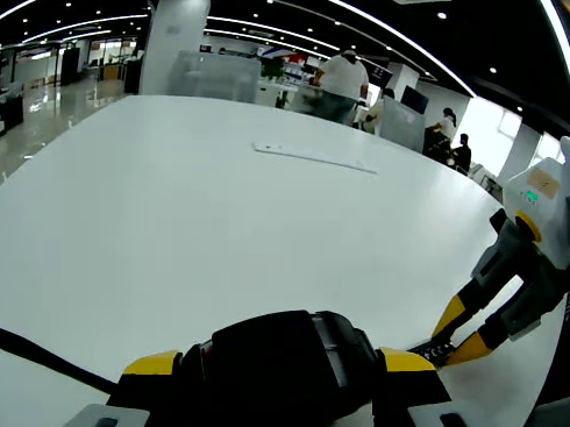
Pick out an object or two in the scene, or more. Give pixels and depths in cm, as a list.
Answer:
- tape measure [271,386]: 6.2 cm

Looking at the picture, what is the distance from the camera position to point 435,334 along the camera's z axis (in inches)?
7.12

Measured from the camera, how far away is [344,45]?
17.964 ft

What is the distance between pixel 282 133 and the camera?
2.013 ft

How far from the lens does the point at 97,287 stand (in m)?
0.14

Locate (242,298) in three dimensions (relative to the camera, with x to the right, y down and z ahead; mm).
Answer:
(-33, 64, 178)

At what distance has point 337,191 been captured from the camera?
391 millimetres

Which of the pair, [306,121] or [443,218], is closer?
[443,218]

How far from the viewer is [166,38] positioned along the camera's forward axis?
3375 mm

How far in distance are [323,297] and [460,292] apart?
132 mm

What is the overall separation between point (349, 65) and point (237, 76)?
5.313ft

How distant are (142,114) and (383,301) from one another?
0.66 metres

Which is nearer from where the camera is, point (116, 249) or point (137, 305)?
point (137, 305)

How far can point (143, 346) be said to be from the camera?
4.79 inches

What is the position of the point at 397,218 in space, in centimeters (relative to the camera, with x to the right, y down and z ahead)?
(18.3, 0.5, 37.4)

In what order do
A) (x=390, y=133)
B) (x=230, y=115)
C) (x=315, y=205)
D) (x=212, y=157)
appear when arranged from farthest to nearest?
1. (x=390, y=133)
2. (x=230, y=115)
3. (x=212, y=157)
4. (x=315, y=205)

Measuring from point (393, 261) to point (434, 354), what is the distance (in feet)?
0.43

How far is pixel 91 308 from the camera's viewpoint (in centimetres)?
12.6
